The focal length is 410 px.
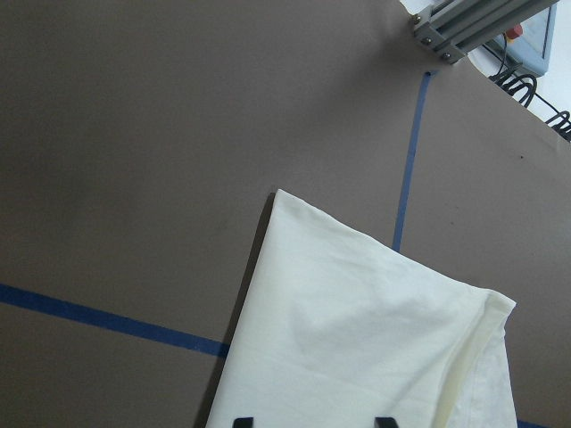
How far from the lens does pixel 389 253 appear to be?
400 mm

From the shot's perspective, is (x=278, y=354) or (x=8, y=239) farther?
(x=278, y=354)

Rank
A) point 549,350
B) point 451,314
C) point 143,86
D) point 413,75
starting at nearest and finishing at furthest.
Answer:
1. point 143,86
2. point 451,314
3. point 413,75
4. point 549,350

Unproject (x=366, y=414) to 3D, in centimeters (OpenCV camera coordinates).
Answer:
(6.8, 16.9, 35.3)

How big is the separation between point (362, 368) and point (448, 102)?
0.317 m

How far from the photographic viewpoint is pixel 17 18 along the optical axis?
27.4 cm

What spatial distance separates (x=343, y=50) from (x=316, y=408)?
1.090 feet

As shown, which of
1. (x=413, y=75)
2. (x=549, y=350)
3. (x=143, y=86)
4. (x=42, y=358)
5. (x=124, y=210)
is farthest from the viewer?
(x=549, y=350)

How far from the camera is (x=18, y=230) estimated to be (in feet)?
0.832

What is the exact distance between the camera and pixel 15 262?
0.819 ft

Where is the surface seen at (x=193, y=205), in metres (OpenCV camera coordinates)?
(-0.070, -0.008, 0.311)

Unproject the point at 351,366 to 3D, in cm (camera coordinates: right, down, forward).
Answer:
(5.6, 12.9, 35.5)

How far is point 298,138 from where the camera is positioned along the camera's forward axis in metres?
0.370

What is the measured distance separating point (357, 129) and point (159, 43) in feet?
0.639

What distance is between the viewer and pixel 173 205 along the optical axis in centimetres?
30.4

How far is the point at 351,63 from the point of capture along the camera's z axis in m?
0.418

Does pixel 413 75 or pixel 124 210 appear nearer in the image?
pixel 124 210

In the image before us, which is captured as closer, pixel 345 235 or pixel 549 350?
pixel 345 235

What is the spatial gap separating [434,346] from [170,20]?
379 mm

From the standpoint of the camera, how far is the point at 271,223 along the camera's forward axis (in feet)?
1.119

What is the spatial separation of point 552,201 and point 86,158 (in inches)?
22.50

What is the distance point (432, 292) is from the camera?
0.420 meters
